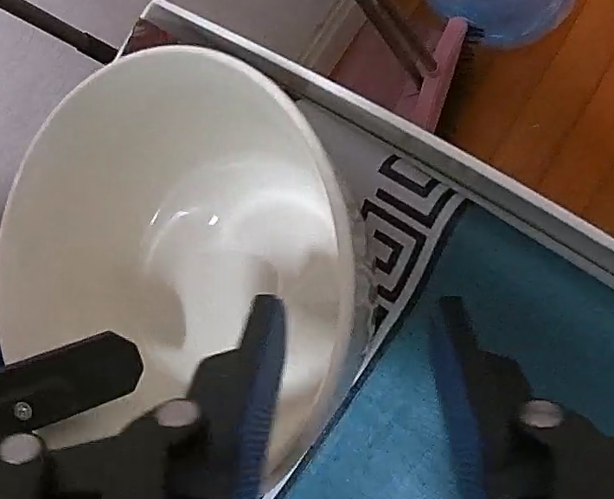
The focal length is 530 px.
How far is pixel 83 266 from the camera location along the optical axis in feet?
0.537

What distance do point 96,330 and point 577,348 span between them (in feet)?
0.481

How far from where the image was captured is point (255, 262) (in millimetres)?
153

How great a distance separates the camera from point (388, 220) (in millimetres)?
137

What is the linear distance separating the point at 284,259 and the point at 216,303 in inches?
1.06

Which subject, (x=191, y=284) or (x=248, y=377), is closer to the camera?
(x=248, y=377)

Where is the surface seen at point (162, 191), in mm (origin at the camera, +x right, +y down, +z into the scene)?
(-45, -17, 159)

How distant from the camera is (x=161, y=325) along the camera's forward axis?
16.6cm

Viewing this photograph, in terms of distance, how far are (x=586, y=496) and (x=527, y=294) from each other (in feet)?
0.221

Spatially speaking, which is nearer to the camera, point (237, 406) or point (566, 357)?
point (237, 406)

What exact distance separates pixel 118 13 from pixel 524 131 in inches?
25.04

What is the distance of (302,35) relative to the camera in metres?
0.915

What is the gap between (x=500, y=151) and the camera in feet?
2.635

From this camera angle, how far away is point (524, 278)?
12.0cm

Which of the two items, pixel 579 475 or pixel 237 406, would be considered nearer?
pixel 579 475

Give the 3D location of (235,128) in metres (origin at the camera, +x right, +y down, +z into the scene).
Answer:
(-0.020, -0.033, 0.142)

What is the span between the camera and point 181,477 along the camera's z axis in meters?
0.069
